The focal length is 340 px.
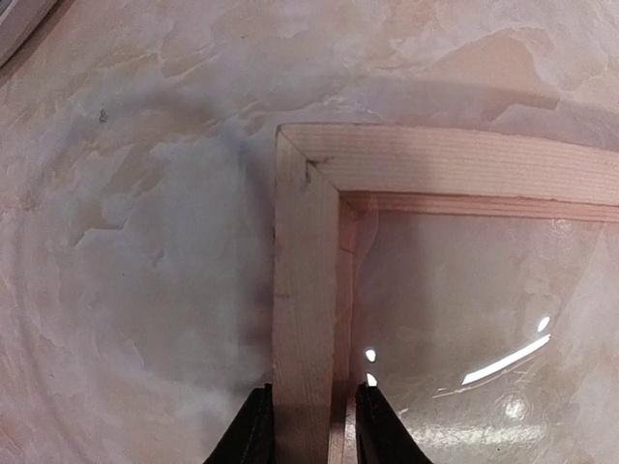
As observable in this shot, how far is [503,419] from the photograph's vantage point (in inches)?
3.76

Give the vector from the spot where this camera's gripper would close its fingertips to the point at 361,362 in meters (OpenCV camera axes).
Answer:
(0.014, -0.011, 0.005)

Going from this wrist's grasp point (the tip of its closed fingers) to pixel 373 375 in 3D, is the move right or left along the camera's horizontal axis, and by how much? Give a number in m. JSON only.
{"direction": "right", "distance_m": 0.019}

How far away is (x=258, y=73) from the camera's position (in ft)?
0.314

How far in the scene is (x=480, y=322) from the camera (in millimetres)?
94

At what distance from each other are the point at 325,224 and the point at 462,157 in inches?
1.39

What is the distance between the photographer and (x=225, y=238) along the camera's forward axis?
101 millimetres

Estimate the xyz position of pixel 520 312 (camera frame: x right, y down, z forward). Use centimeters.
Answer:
(6.7, 2.5, 9.2)

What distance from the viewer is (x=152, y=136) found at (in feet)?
0.331

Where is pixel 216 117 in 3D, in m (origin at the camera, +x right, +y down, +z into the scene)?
(-0.029, -0.035, 0.098)

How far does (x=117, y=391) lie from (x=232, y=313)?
0.066m

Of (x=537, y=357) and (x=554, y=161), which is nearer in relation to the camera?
(x=554, y=161)

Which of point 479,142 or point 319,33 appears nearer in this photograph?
point 479,142

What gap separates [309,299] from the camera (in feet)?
0.256

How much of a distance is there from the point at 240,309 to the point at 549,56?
0.133 metres

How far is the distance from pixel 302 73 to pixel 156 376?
0.373ft

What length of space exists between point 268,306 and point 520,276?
7.9cm

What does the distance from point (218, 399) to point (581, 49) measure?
0.180m

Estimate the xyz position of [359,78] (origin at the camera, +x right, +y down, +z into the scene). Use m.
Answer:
(0.014, -0.045, 0.093)

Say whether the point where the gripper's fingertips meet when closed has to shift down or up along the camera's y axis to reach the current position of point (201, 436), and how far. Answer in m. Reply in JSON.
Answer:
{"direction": "down", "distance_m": 0.026}

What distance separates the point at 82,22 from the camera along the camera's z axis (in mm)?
101

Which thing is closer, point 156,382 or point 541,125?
point 541,125

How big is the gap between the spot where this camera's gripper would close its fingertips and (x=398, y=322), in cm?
3.5

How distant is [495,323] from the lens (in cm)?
9.4

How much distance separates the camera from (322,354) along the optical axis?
78 millimetres
